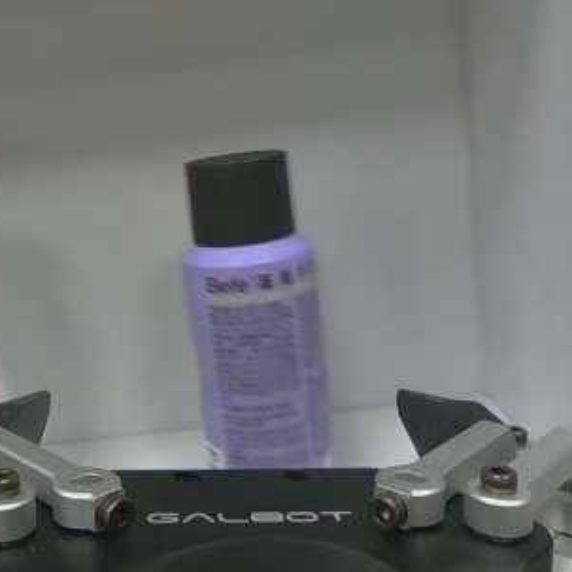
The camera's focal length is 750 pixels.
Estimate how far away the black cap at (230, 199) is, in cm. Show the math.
Actual size ≈ 3.1 cm
Edge pixels: (191, 204), (288, 194)
Apparent size = √((288 − 191)² + (204 − 194)²) = 98 px
Distance from the camera = focal length × actual size / apparent size = 750 × 3.1 / 98 = 23.7 cm
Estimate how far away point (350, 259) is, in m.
0.310
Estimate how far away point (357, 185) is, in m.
0.304
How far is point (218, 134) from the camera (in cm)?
30.2
